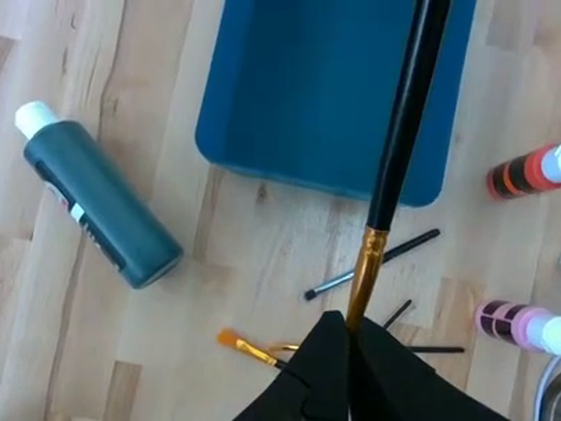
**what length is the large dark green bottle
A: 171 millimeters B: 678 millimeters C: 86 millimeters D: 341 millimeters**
A

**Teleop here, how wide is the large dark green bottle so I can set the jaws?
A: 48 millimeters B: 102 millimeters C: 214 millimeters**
A

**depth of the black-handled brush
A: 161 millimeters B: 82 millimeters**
B

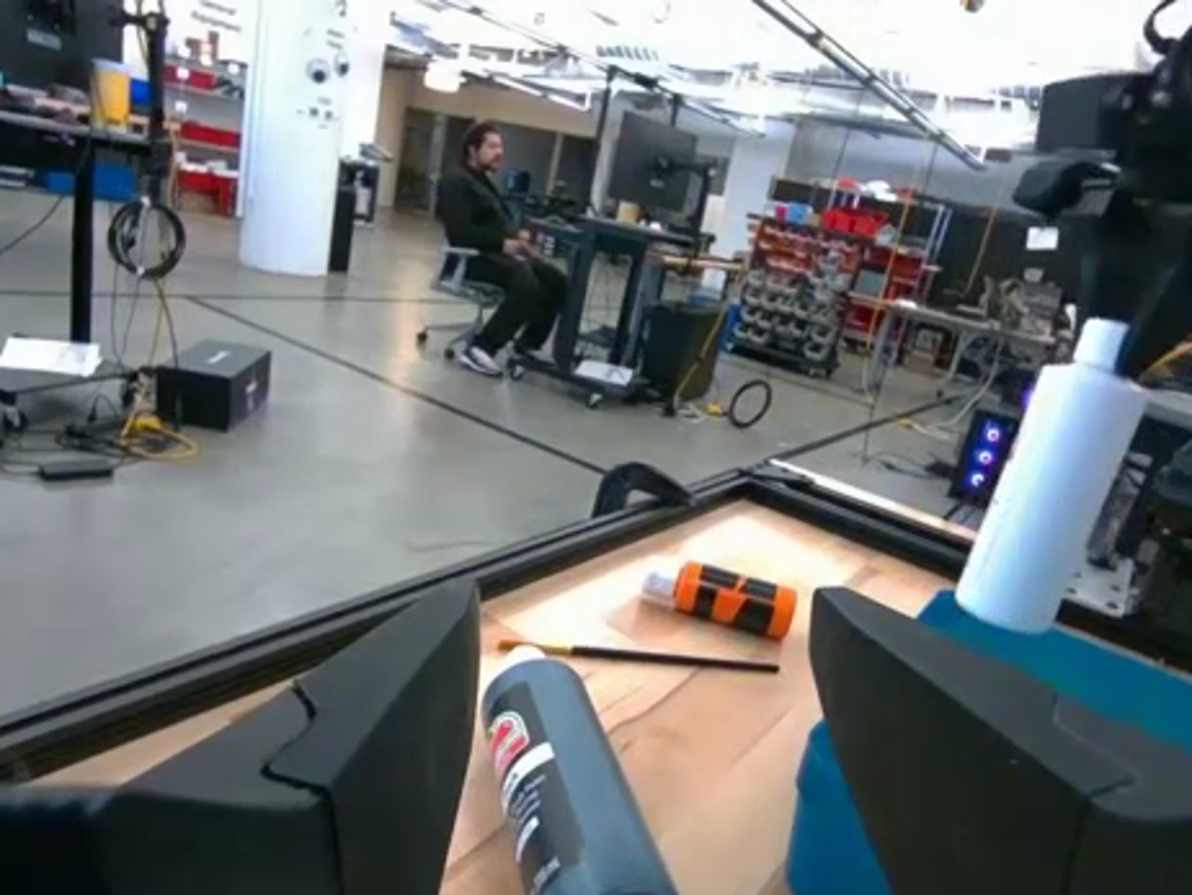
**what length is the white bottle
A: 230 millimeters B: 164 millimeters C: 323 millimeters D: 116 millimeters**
B

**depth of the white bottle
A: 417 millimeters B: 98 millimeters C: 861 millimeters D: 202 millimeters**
A

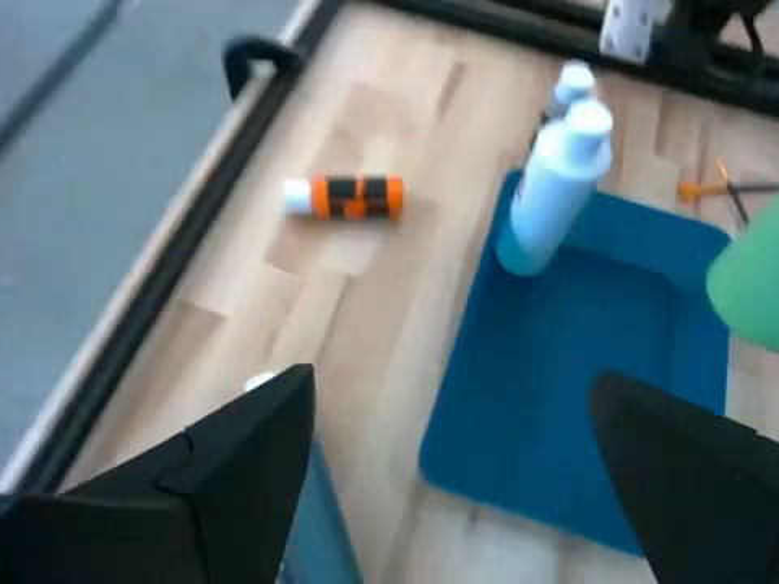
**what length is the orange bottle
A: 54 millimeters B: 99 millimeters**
B

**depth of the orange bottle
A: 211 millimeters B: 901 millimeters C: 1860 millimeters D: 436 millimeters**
D

